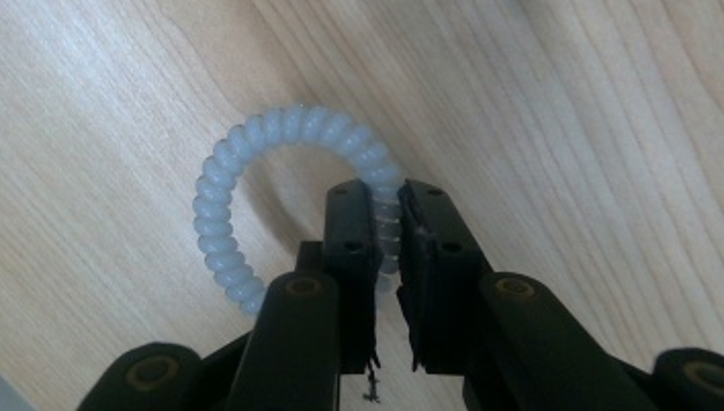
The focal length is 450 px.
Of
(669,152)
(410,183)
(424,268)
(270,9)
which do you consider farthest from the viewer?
(669,152)

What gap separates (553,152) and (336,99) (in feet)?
0.23

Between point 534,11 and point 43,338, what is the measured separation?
0.608 ft

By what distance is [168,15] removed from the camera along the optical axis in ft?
0.40

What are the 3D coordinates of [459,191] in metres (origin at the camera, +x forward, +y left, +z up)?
(0.144, -0.031, 0.005)

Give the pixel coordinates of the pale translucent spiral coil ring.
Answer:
(242, 158)

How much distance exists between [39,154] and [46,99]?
1.7 cm

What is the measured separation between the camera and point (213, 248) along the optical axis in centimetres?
9.5

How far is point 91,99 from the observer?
0.411 ft

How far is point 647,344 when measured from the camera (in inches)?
6.50

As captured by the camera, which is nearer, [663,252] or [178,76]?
[178,76]

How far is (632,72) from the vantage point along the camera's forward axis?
143mm

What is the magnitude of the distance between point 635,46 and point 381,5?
8.0 cm

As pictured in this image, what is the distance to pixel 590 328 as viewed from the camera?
0.16 meters

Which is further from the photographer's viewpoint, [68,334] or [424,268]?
[68,334]

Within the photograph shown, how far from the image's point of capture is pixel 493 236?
14.9cm

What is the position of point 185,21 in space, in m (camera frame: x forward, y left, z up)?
(0.124, 0.051, 0.053)

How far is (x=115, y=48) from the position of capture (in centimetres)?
12.3
